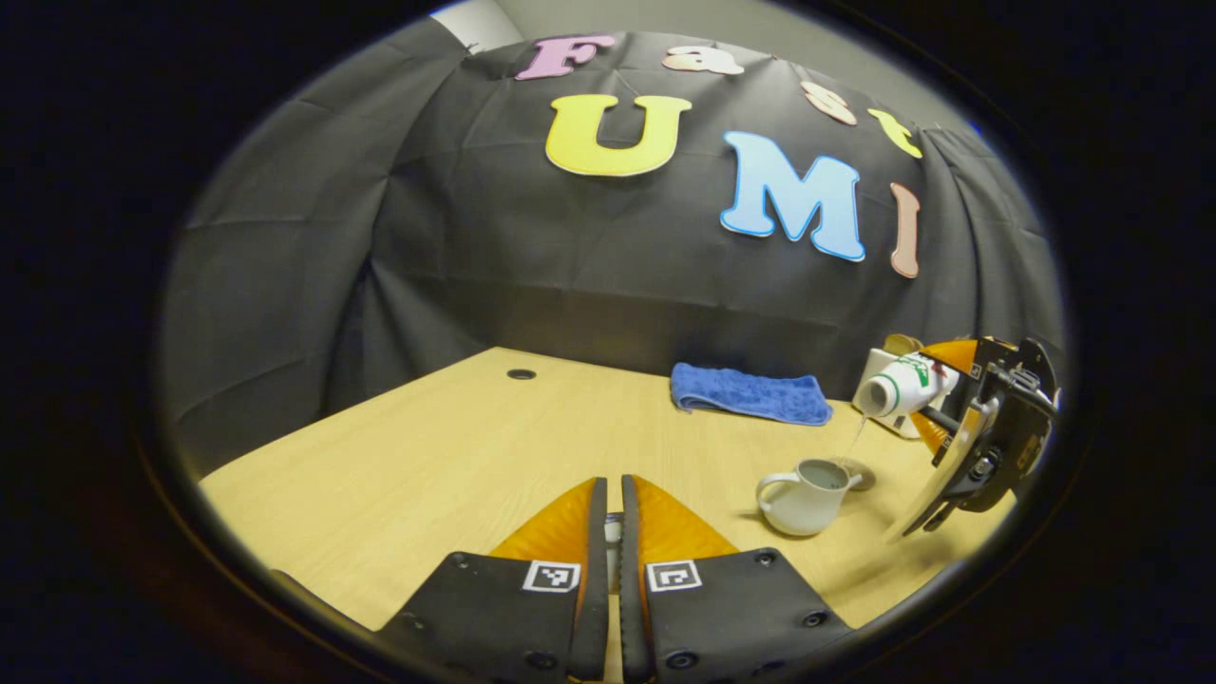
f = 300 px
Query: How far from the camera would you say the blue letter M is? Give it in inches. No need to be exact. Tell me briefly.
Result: Its depth is about 20 in.
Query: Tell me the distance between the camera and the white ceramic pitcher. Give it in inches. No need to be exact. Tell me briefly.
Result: It's roughly 7 in from the lens.
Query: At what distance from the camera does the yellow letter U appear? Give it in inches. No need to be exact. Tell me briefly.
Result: About 22 in from the camera.
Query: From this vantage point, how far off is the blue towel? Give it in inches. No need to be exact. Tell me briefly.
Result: Roughly 20 in from the viewpoint.
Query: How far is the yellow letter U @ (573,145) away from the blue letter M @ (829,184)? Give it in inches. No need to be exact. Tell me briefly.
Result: That's roughly 26 in.
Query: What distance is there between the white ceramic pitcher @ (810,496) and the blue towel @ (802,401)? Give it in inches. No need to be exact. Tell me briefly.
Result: Around 16 in, point to point.
